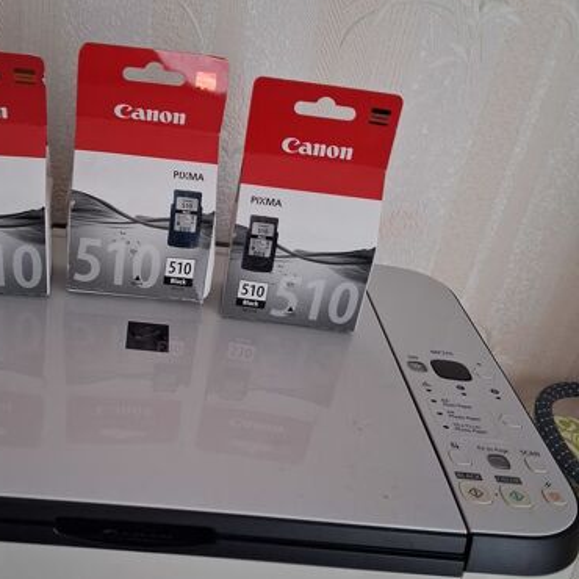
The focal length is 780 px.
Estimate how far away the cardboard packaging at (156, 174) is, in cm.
48.6
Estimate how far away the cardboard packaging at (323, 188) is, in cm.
48.2
